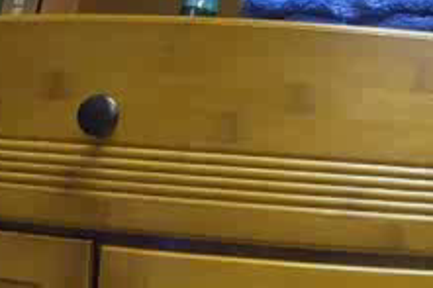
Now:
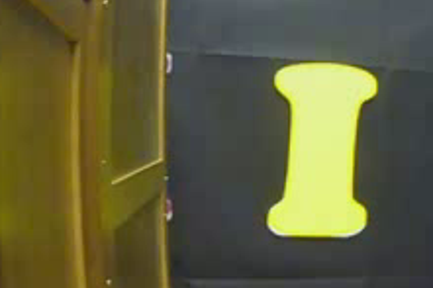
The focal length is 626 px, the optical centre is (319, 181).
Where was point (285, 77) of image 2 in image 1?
out of view
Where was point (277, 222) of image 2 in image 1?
out of view
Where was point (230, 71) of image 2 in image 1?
out of view
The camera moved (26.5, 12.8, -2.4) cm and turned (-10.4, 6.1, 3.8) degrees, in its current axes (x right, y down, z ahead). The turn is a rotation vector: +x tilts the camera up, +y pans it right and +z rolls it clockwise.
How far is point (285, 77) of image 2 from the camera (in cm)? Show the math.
Same point in image 1: out of view, so can't triangulate
Depth by eye: about 96.7 cm
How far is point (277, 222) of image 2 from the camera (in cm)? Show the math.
Same point in image 1: out of view, so can't triangulate
Depth by eye: about 99.6 cm
